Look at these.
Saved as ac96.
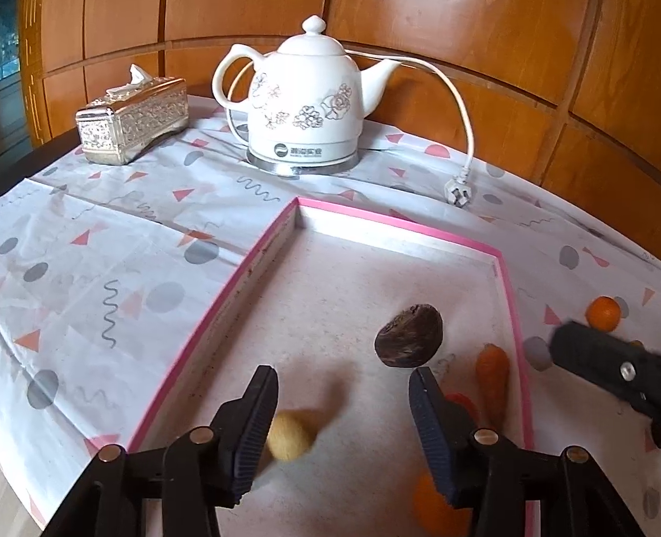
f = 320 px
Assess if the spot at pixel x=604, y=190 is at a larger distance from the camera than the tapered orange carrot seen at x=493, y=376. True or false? True
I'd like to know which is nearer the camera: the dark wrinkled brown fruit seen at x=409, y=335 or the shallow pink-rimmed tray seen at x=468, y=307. dark wrinkled brown fruit
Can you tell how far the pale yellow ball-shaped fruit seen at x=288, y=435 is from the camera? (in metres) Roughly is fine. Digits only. 0.13
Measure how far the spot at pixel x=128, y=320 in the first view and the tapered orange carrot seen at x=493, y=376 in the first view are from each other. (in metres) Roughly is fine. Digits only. 0.25
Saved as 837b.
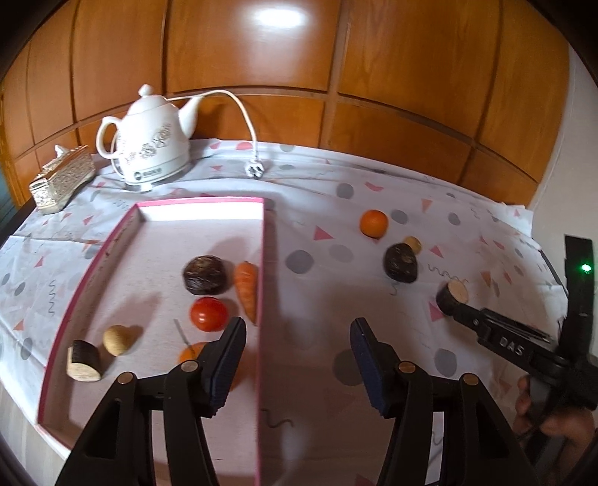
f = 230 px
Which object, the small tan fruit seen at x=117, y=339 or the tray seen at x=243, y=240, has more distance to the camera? tray
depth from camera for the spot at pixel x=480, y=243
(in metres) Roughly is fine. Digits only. 0.35
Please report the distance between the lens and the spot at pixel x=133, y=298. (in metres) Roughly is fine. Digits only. 0.18
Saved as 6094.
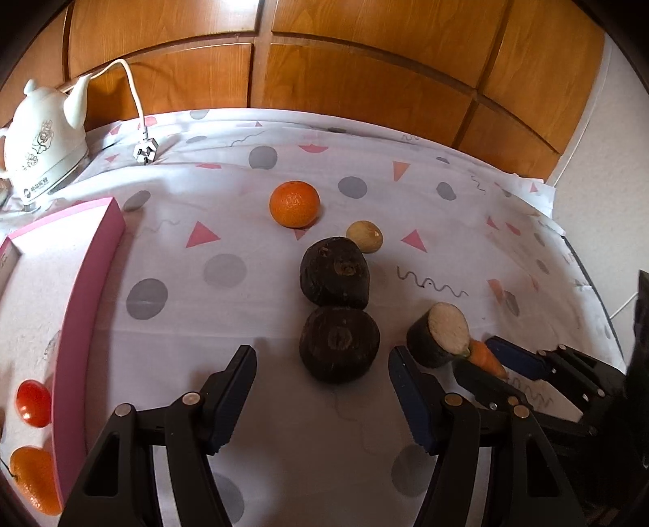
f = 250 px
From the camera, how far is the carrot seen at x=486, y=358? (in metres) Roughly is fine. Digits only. 0.14
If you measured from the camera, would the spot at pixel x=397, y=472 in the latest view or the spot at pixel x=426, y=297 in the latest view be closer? spot at pixel x=397, y=472 in the latest view
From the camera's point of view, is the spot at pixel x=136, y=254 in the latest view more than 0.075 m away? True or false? True
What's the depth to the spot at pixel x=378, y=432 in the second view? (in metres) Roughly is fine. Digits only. 0.13
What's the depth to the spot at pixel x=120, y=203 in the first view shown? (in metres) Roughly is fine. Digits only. 0.32
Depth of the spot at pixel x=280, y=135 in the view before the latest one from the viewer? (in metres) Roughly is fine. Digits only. 0.46
